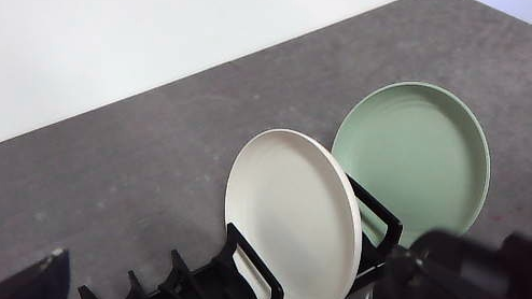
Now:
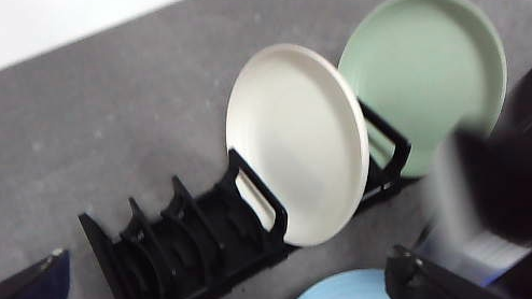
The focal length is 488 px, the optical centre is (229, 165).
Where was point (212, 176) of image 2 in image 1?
[210, 251]
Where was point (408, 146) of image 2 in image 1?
[400, 226]
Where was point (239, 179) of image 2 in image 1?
[237, 254]
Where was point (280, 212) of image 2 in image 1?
[276, 289]
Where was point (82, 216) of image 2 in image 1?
[81, 288]
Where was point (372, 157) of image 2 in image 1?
[365, 235]
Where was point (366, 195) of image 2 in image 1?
[360, 273]
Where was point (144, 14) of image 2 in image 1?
[150, 91]
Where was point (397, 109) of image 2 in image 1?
[389, 189]
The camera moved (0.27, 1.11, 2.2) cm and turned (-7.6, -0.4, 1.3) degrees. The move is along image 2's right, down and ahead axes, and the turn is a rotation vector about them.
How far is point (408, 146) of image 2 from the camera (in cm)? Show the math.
In image 1: (400, 226)
Lens distortion: small
Corrected for the turn = (400, 226) rotated by (7.6, 0.4, -1.3) degrees = (403, 157)
Disparity in y = 157 - 146 = 11 px
Pixels from centre = 157 - 165 = -8 px
Depth = (focal length × move down - pixels from centre × move ahead) / disparity = (488 × 1.11 - (-8) × 2.2) / 11 = (541.68 - (-17.6)) / 11 = 559.28 / 11 = 50.8 cm
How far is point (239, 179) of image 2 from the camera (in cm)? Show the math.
In image 1: (237, 254)
Lens distortion: small
Corrected for the turn = (237, 254) rotated by (7.6, 0.4, -1.3) degrees = (242, 188)
Disparity in y = 188 - 179 = 9 px, too small to triangulate
Estimated depth ≈ 55.2 cm
